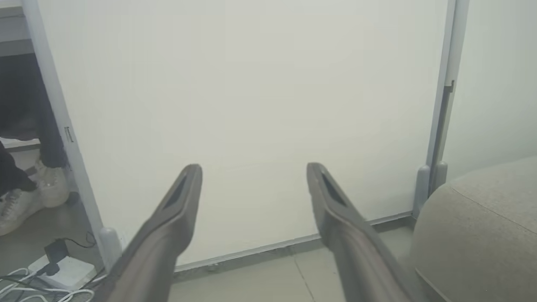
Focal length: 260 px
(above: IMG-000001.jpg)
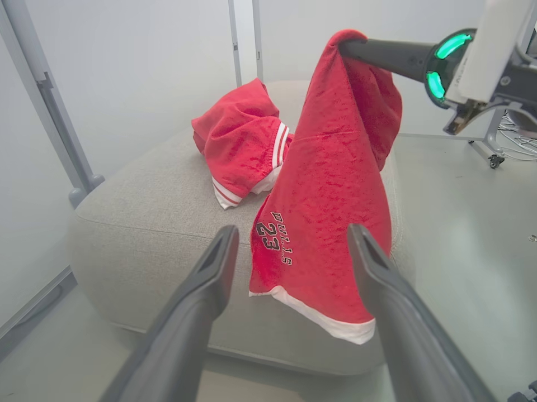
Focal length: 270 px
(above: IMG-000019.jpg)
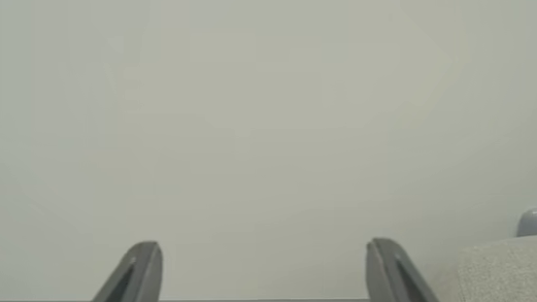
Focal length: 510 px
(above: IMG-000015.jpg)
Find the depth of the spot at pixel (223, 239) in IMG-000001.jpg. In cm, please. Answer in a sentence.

Along the camera's viewing axis, the spot at pixel (223, 239) in IMG-000001.jpg is 74.1 centimeters out.

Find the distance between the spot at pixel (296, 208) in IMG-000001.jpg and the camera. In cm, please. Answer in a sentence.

Relative to the camera, the spot at pixel (296, 208) in IMG-000001.jpg sits at a depth of 77.7 centimeters.

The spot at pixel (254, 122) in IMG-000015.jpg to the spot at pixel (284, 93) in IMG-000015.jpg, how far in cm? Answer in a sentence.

Between the spot at pixel (254, 122) in IMG-000015.jpg and the spot at pixel (284, 93) in IMG-000015.jpg, the distance is 5.8 centimeters.

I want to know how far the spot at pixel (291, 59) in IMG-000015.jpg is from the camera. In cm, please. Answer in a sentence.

The camera sees the spot at pixel (291, 59) in IMG-000015.jpg at a depth of 67.1 centimeters.

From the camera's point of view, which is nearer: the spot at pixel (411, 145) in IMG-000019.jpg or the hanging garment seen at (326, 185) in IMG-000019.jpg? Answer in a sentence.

Between the spot at pixel (411, 145) in IMG-000019.jpg and the hanging garment seen at (326, 185) in IMG-000019.jpg, the one more in the foreground is the hanging garment seen at (326, 185) in IMG-000019.jpg.

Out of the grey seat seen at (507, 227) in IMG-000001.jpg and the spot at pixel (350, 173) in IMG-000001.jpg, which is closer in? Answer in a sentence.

Comparing how far the grey seat seen at (507, 227) in IMG-000001.jpg and the spot at pixel (350, 173) in IMG-000001.jpg are from the camera, the nearer is the grey seat seen at (507, 227) in IMG-000001.jpg.

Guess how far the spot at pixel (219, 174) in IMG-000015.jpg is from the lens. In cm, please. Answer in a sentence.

The depth of the spot at pixel (219, 174) in IMG-000015.jpg is 73.7 centimeters.

